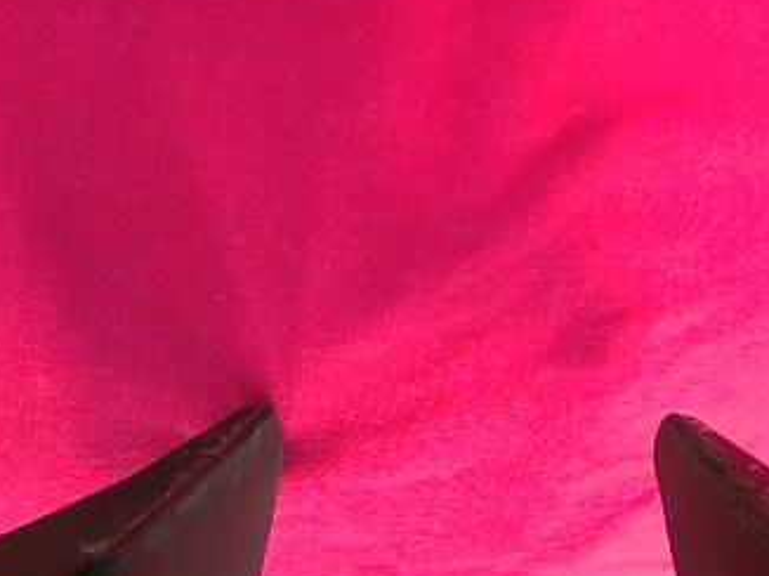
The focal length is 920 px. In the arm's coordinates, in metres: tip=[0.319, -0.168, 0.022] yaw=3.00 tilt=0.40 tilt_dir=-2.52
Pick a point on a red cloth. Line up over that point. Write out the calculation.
Red cloth: at (496, 105)
Going straight down, the gripper lands at: (450, 404)
Gap right in the image ≈ 0.007 m
Gap up in the image ≈ 0.053 m
Image right, in the arm's axes = (cos(yaw), sin(yaw)) = (cos(3.00), sin(3.00)) = (-0.990, 0.141)
Image up, in the arm's axes = (-sin(yaw), cos(yaw)) = (-0.141, -0.990)
Move = gap right * image right + gap up * image up = 0.007 * (-0.990, 0.141) + 0.053 * (-0.141, -0.990) = (-0.014, -0.051) m
Goal = tip + move = (0.319, -0.168) + (-0.014, -0.051) = (0.305, -0.219) m
Distance to move = sqrt((-0.014)^2 + (-0.051)^2) = 0.053 m
Lined up before the move (within 0.02 m)? 0.053 >= 0.02, so no
